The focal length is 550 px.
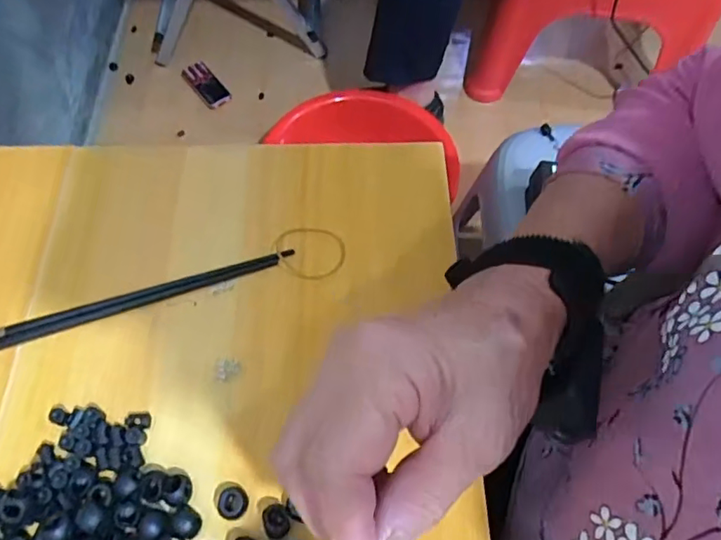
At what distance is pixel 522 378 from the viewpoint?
21.5cm

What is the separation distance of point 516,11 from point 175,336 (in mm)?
898

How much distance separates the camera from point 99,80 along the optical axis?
1.145 metres

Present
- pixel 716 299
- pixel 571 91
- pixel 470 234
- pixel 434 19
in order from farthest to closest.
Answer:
1. pixel 571 91
2. pixel 470 234
3. pixel 434 19
4. pixel 716 299

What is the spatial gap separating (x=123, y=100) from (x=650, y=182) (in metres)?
1.146

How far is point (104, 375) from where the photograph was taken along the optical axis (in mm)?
347

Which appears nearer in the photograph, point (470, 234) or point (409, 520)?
point (409, 520)

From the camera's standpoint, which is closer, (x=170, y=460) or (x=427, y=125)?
(x=170, y=460)

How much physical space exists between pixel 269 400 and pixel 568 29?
3.721 ft

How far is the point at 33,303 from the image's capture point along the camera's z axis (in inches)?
15.04

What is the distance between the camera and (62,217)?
405 millimetres

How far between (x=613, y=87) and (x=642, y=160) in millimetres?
1061

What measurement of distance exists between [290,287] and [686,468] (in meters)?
0.247

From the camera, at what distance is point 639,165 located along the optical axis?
0.963 ft

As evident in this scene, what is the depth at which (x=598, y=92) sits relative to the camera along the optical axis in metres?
1.203

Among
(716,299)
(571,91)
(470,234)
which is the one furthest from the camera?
(571,91)

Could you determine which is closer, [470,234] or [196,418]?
[196,418]

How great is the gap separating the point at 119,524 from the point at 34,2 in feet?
3.176

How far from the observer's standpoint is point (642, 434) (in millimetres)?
253

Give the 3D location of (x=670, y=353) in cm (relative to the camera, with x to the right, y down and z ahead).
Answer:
(14.5, 3.9, 26.4)

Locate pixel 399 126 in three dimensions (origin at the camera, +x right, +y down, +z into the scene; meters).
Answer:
(0.071, -0.267, 1.022)

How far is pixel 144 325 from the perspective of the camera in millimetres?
361

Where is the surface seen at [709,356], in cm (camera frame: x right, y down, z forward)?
(14.3, 3.6, 23.1)
